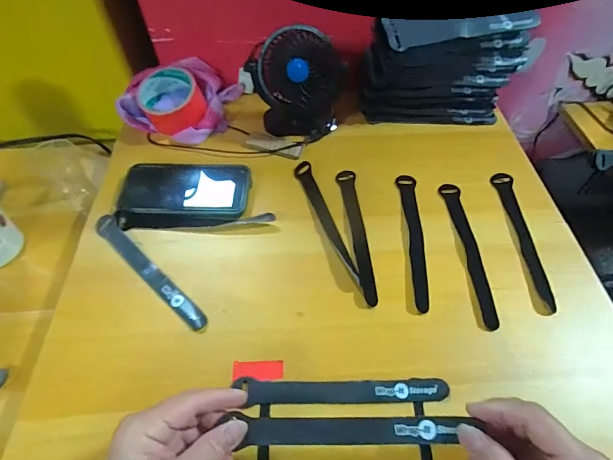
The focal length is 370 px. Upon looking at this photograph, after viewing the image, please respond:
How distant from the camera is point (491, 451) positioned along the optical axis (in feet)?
0.84

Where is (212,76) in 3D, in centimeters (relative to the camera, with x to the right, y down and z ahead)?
(-15.0, -24.5, 59.8)

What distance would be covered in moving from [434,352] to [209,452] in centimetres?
22.9

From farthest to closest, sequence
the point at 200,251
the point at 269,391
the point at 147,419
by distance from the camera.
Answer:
the point at 200,251
the point at 269,391
the point at 147,419

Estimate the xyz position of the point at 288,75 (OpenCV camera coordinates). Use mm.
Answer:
(-24, -205, 494)

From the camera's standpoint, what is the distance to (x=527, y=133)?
744 millimetres

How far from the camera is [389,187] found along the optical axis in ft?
1.64

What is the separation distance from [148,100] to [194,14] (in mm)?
160

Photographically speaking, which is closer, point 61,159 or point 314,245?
point 314,245

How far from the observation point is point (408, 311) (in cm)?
39.4

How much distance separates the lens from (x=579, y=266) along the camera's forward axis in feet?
1.39

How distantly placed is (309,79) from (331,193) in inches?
6.42

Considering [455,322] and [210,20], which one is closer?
[455,322]

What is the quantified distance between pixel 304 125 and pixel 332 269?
0.25 metres

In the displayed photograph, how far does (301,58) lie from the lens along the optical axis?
48.7cm

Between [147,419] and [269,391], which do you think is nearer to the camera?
[147,419]

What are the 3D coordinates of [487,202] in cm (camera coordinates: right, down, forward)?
(23.3, -3.5, 48.1)

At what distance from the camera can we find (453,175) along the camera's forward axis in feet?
1.67

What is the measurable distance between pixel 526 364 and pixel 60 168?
0.64 m

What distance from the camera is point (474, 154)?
0.53 metres

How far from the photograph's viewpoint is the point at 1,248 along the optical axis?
0.47 meters

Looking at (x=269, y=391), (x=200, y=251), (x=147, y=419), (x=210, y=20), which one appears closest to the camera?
(x=147, y=419)

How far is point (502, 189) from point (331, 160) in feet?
0.76
